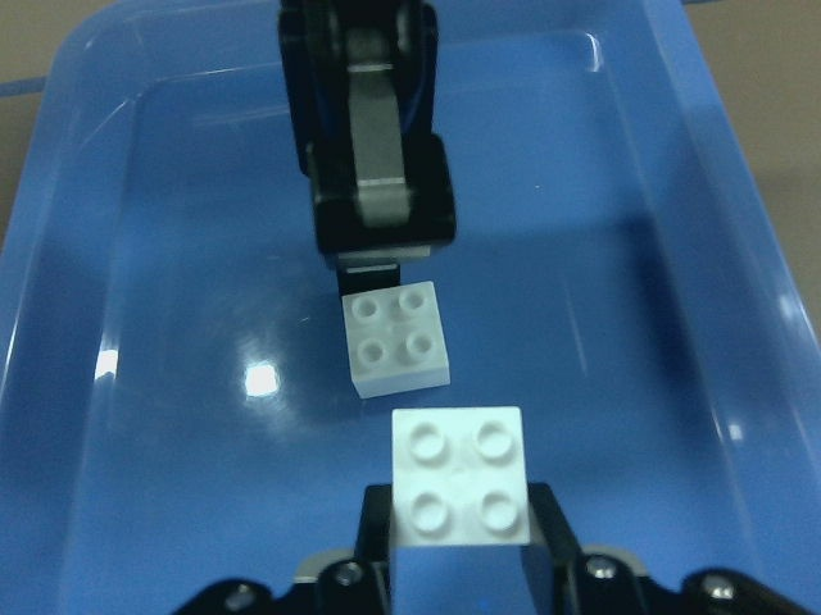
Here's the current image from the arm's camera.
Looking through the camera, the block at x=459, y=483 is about 14.1 centimeters away.
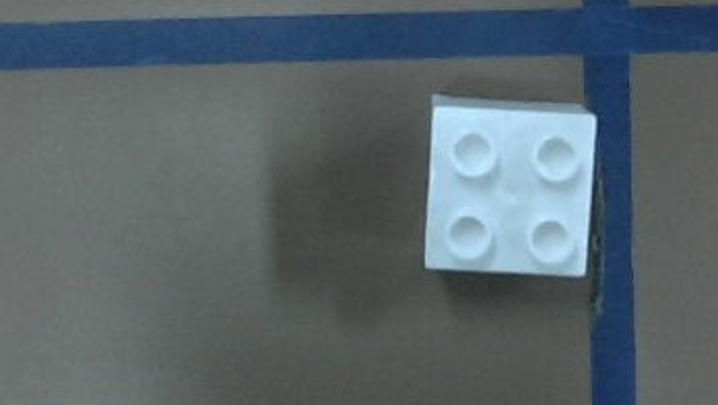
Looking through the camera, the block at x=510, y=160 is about 18.2 centimeters away.
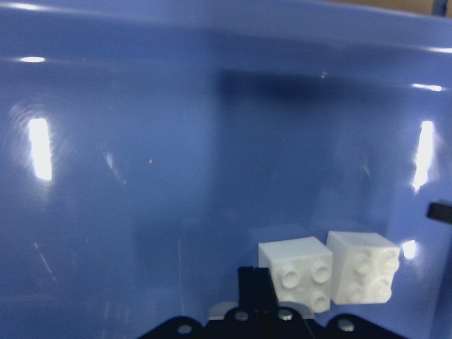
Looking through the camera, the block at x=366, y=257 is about 16.7 centimeters away.
